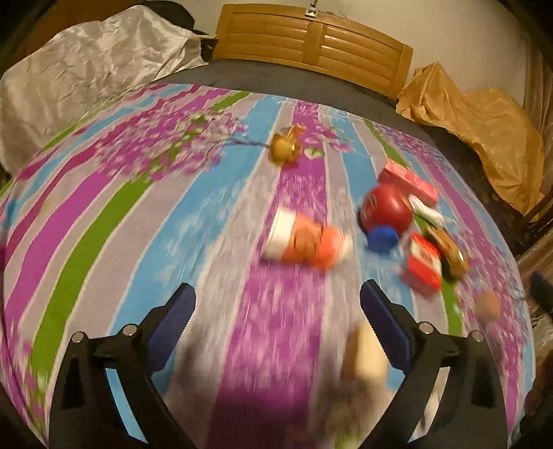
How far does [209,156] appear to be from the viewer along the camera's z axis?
1.043 feet

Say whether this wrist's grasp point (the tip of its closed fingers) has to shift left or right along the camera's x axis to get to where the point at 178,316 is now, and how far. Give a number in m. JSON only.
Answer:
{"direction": "left", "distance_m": 0.047}

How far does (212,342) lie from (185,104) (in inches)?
23.19

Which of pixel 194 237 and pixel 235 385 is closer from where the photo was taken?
pixel 235 385

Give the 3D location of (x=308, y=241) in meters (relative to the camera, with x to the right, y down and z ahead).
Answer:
(0.028, 0.012, 0.196)

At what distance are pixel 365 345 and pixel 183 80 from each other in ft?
3.528

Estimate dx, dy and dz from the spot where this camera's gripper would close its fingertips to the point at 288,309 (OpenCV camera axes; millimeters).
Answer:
(9, 36, 47)

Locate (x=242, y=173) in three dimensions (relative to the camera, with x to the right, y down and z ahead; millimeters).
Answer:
(-53, -80, 300)

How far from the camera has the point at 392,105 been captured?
1.079 m

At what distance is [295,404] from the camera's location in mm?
123

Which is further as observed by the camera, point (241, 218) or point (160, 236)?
point (241, 218)

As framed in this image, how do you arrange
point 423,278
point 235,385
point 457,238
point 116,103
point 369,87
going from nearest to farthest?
point 235,385 < point 423,278 < point 457,238 < point 116,103 < point 369,87

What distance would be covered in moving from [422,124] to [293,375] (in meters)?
1.277

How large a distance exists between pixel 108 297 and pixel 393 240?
0.314 metres

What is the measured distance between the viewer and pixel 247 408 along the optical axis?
116 millimetres

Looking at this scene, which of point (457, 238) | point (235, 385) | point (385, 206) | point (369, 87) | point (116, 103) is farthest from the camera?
point (369, 87)

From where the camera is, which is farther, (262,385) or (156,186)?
(156,186)

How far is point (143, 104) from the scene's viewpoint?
0.457m

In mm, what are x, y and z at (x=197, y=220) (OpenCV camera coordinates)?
(-90, -8, 225)

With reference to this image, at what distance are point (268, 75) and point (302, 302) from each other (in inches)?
44.11

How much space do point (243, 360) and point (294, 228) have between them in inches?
4.89

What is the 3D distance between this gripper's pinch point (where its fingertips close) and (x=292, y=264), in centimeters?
7.9

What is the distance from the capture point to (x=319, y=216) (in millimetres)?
269

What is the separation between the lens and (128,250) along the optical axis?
0.181m

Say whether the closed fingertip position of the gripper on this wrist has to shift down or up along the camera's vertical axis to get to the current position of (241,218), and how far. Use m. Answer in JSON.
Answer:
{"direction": "up", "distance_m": 0.047}

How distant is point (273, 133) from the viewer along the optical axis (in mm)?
414

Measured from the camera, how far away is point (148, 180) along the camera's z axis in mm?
258
